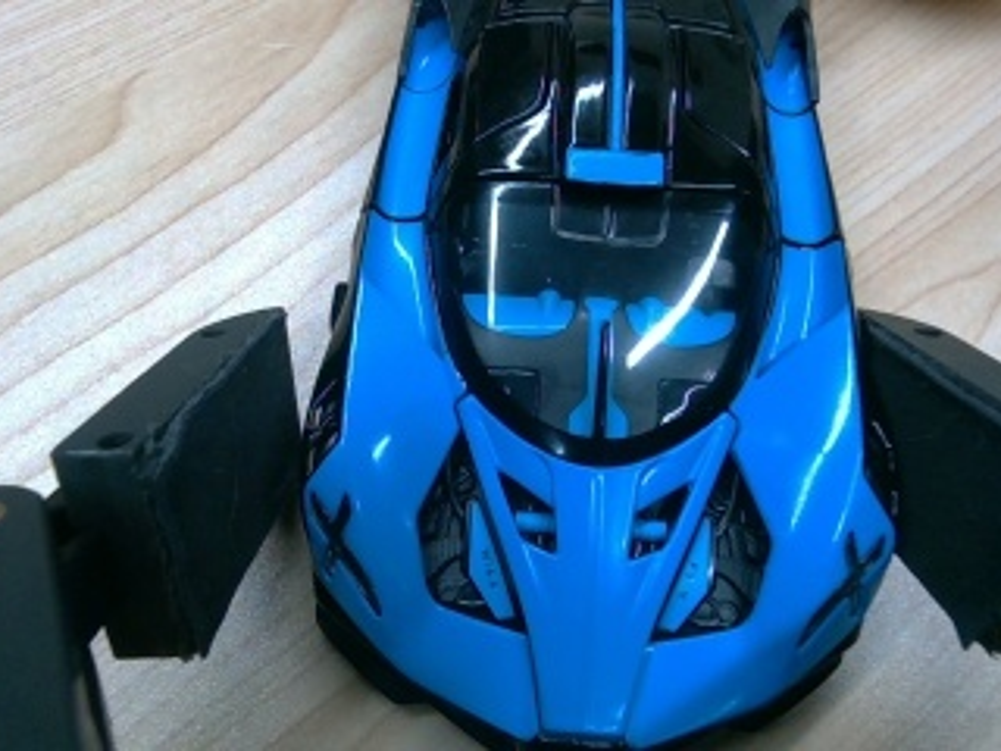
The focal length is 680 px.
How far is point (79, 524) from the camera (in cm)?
6.0
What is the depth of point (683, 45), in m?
0.09
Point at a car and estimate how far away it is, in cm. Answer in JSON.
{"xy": [599, 521], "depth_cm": 7.3}
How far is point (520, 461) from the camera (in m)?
0.08
